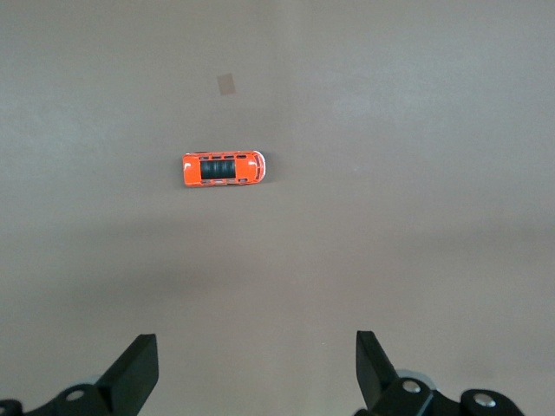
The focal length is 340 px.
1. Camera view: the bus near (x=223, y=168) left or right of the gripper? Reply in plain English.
Measured against the claw, the bus near (x=223, y=168) lies left.
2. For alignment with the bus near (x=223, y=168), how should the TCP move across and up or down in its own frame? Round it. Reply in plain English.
Aligning the claw with the bus near (x=223, y=168) in the gripper's frame takes 7 centimeters to the left and 10 centimeters up.
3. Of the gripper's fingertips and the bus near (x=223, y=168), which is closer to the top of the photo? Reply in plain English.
The bus near (x=223, y=168) is closer to the top edge than the gripper's fingertips.
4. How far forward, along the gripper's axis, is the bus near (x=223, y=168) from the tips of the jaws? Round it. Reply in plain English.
Along the tool axis, the bus near (x=223, y=168) sits beyond the tool tip by 34 centimeters.
